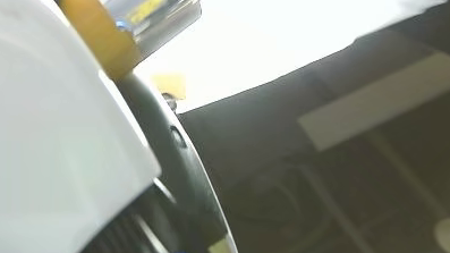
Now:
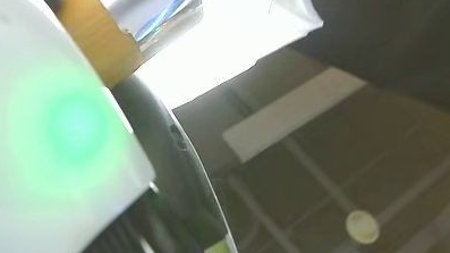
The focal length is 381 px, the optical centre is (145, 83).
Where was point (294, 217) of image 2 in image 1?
[372, 215]
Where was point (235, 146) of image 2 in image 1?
[311, 133]
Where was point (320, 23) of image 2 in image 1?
out of view
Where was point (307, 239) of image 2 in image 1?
[385, 242]
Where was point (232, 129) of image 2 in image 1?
[310, 115]
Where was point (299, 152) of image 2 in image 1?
[384, 145]
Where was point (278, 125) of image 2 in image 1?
[363, 114]
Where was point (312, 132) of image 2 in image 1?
[402, 124]
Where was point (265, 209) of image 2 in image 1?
[339, 203]
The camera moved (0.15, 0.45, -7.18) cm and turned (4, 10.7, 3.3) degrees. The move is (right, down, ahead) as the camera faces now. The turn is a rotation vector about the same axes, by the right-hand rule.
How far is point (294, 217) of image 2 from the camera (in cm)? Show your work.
In image 1: (372, 215)
Lens distortion: too large to triangulate
Estimated depth ~ 202.6 cm
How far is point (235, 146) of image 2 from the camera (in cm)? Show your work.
In image 1: (311, 133)
Lens distortion: small
Corrected for the turn = (311, 133) rotated by (-4, -10.7, -3.3) degrees = (236, 149)
Shift in y = 149 - 146 = 3 px, too small to triangulate
Estimated depth ~ 195.0 cm
